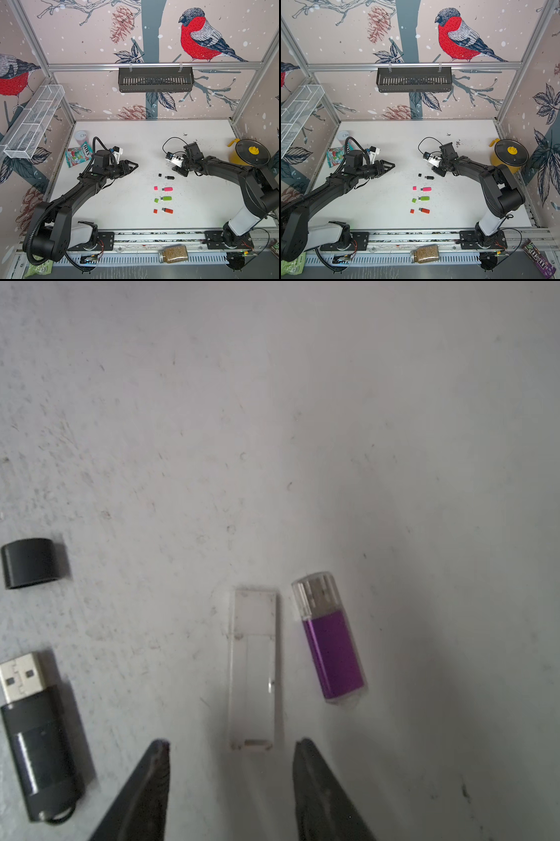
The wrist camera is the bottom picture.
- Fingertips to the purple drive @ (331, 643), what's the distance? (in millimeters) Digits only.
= 61
